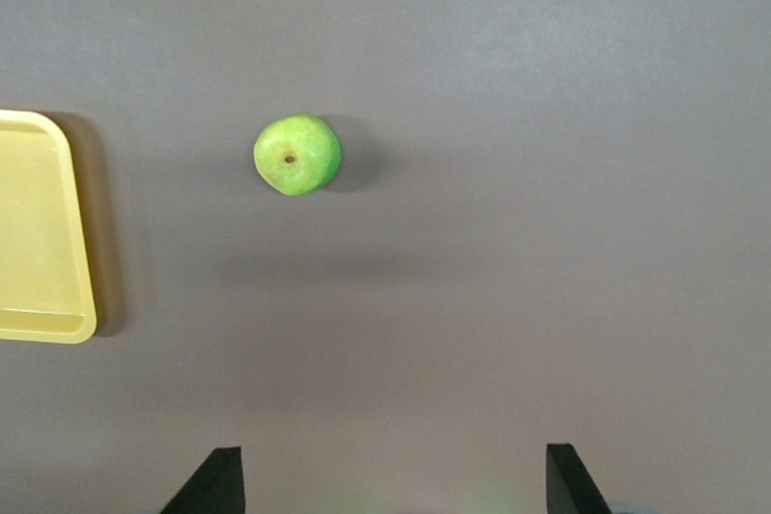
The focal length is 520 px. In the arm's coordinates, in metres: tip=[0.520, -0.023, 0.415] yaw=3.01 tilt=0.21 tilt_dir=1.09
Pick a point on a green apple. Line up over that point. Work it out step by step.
Green apple: pixel (297, 151)
Where the gripper would land: (442, 204)
Gap right in the picture ≈ -0.133 m
Gap up in the picture ≈ 0.063 m
Picture right, in the arm's axes = (cos(yaw), sin(yaw)) = (cos(3.01), sin(3.01)) = (-0.991, 0.131)
Picture up, in the arm's axes = (-sin(yaw), cos(yaw)) = (-0.131, -0.991)
Move = gap right * picture right + gap up * picture up = -0.133 * (-0.991, 0.131) + 0.063 * (-0.131, -0.991) = (0.124, -0.080) m
Goal = tip + move = (0.520, -0.023) + (0.124, -0.080) = (0.644, -0.103) m
Length of the move = sqrt(0.124^2 + (-0.080)^2) = 0.148 m
Already lined up (within 0.02 m)? 0.148 >= 0.02, so no
